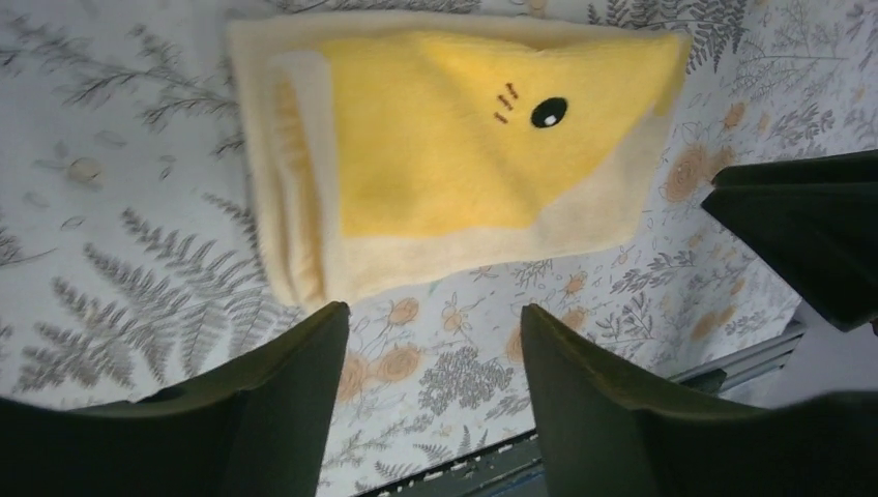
**Question:** How far apart are the jaw tips and the cloth @ (459,186)?
**Answer:** Roughly 8.0 cm

